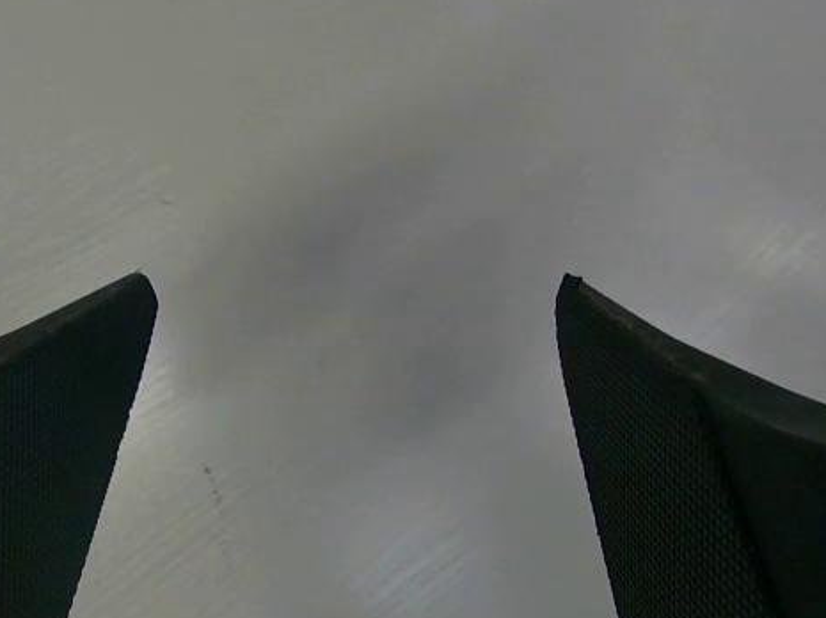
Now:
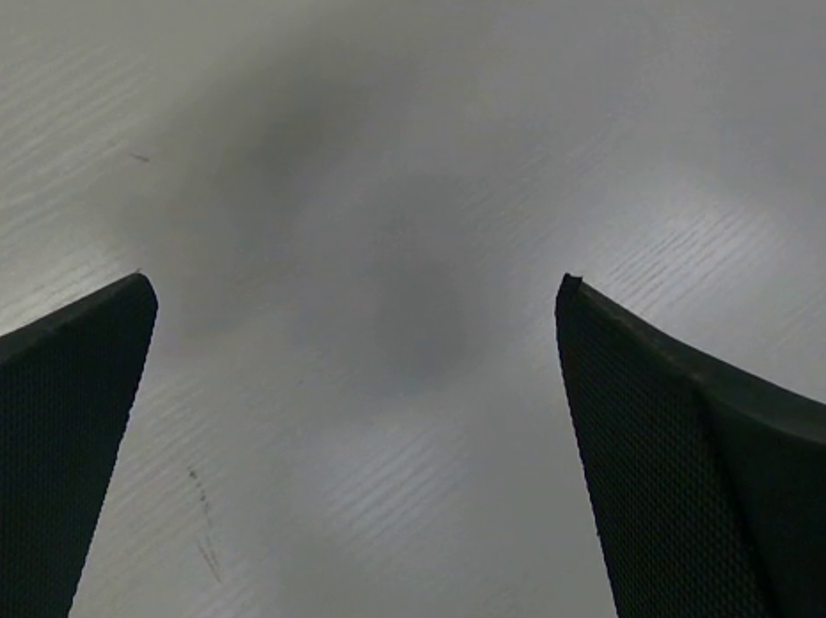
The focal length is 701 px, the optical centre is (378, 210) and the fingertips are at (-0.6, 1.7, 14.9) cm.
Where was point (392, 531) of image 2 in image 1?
[394, 534]
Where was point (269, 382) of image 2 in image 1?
[279, 405]
